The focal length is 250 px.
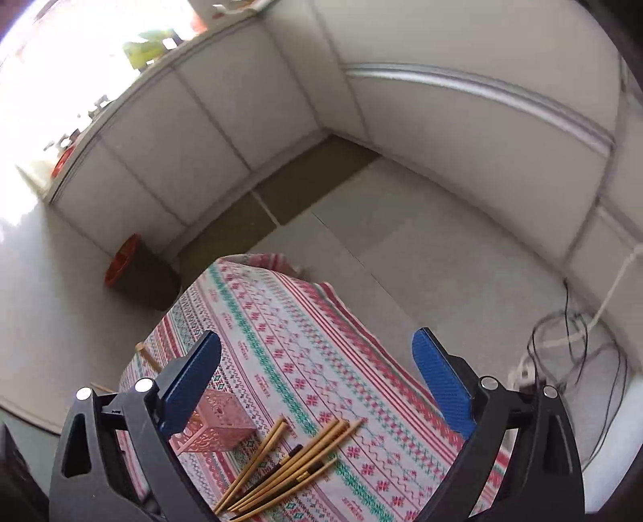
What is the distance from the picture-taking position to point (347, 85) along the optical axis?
63.5 cm

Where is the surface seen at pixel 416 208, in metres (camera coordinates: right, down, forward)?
(0.298, -0.174, 0.693)

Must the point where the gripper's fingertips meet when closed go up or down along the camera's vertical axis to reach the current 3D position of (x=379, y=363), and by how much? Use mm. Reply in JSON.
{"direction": "down", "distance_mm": 83}

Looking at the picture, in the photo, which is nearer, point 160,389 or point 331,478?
point 160,389

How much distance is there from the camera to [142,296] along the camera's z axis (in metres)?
0.84

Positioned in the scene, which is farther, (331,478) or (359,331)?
(359,331)

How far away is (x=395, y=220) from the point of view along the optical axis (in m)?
0.70

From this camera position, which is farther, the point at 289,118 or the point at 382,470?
the point at 289,118

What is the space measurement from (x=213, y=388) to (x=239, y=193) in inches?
37.52

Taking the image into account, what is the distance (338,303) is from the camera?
0.38 metres

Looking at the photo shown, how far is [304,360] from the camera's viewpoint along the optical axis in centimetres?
31.2

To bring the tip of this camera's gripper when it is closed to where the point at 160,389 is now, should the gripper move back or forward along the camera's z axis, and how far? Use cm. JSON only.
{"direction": "back", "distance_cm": 6.5}

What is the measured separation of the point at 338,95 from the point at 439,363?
911 mm

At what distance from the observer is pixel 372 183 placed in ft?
2.71

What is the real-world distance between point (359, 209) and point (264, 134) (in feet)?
1.88

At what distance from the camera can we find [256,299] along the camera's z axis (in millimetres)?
410

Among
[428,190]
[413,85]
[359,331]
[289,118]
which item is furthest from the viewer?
[289,118]

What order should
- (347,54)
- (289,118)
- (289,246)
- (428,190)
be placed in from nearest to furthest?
(347,54)
(428,190)
(289,246)
(289,118)

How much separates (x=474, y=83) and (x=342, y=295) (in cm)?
58.6

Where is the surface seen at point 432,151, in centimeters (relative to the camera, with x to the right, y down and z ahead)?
(30.6, -30.5, 55.8)

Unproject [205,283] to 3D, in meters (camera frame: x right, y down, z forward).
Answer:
(-0.229, 0.037, 0.471)

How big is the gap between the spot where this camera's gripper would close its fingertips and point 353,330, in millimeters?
207

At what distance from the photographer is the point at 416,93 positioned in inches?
17.37

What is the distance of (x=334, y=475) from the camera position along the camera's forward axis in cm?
21.2

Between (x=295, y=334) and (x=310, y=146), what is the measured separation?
1035 millimetres

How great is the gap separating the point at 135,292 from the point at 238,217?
1.849ft

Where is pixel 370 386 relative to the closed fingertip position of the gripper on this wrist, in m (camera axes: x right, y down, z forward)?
(0.060, 0.104, 0.130)
